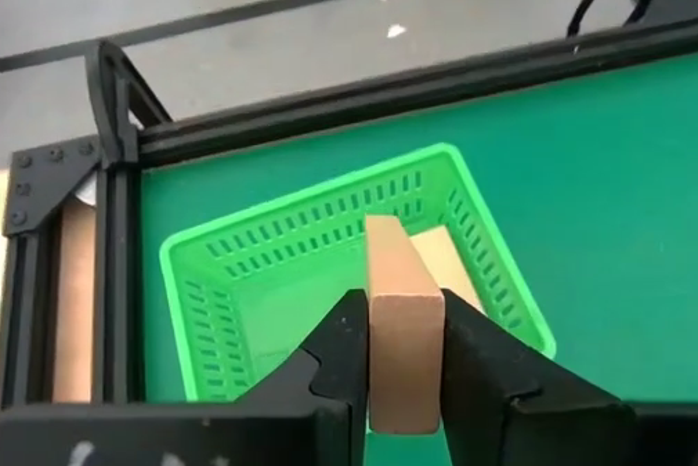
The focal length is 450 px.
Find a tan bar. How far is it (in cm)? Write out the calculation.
Pixel: (400, 318)
Edge pixels: (369, 325), (443, 324)
Apparent span = √((443 − 369)² + (325 − 324)²) = 74 px
Physical span ≈ 1.5 cm
Depth = focal length × physical span / apparent span = 450 × 1.5 / 74 = 9.1 cm
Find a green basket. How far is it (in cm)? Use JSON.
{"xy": [238, 264], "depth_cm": 25.2}
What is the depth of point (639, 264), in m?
0.25
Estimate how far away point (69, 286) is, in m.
0.28
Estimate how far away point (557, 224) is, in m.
0.26
